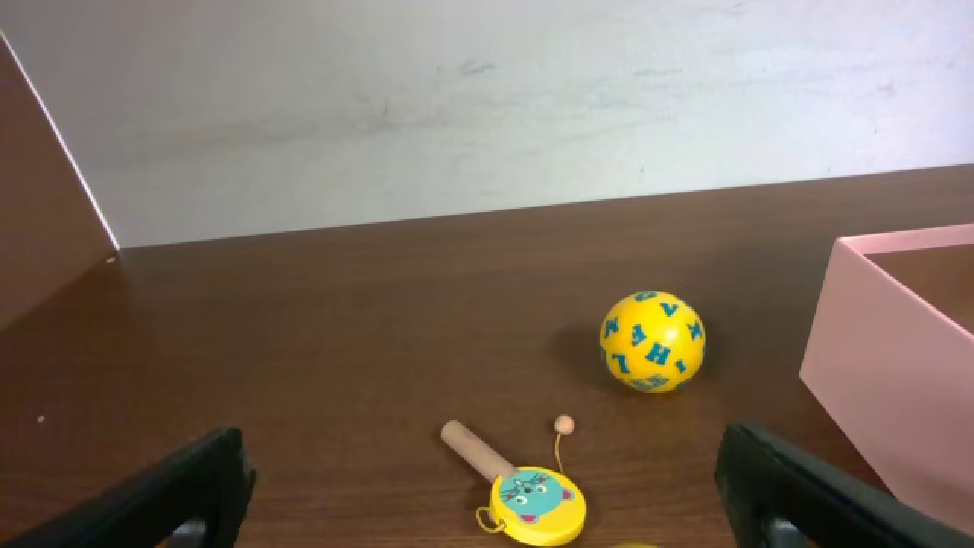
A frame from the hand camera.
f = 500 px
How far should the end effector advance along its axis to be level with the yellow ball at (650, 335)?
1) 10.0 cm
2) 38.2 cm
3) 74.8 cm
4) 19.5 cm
4) 19.5 cm
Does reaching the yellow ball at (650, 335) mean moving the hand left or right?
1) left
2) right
2) right
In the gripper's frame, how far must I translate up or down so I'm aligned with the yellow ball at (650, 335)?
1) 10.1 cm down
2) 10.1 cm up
1) 10.1 cm down
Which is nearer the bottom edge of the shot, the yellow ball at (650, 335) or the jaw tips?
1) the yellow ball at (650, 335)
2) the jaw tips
2) the jaw tips
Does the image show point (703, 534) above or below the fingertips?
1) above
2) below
2) below
